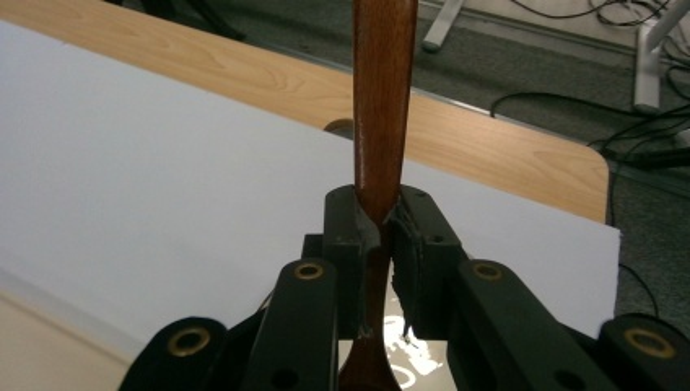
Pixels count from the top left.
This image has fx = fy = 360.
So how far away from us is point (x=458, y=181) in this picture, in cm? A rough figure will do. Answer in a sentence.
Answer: The camera is separated from point (x=458, y=181) by 31 cm.
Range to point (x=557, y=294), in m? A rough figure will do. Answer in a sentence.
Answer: From the lens, point (x=557, y=294) is about 0.26 m away.
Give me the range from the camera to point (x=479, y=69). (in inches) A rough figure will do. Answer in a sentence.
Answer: Point (x=479, y=69) sits 52 in from the camera.
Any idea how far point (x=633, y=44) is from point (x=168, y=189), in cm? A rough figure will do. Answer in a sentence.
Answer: The distance of point (x=633, y=44) from point (x=168, y=189) is about 177 cm.
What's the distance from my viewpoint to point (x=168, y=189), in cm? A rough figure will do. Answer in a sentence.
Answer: Point (x=168, y=189) sits 31 cm from the camera.
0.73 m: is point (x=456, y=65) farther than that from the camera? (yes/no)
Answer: Yes.
